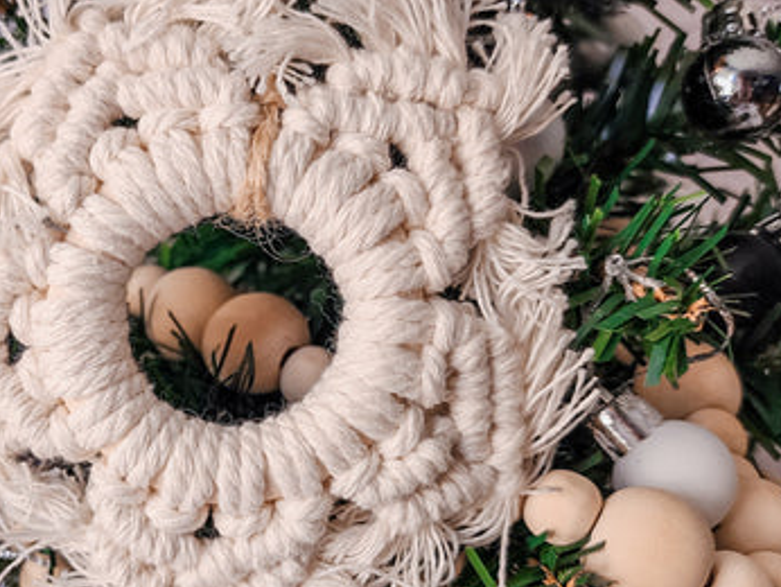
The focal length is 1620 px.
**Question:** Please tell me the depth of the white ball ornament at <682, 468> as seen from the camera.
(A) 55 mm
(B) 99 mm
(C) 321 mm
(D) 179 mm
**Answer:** (C)

